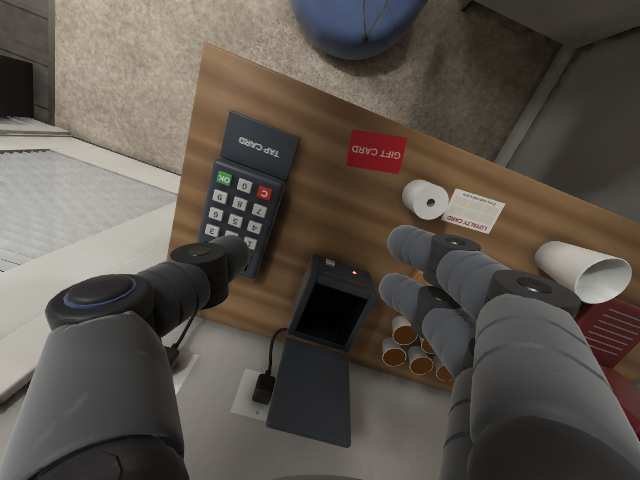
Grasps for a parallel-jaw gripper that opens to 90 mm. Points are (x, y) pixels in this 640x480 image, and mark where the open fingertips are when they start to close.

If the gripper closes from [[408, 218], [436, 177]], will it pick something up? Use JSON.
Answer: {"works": true}

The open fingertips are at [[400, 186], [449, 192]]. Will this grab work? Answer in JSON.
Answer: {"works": true}

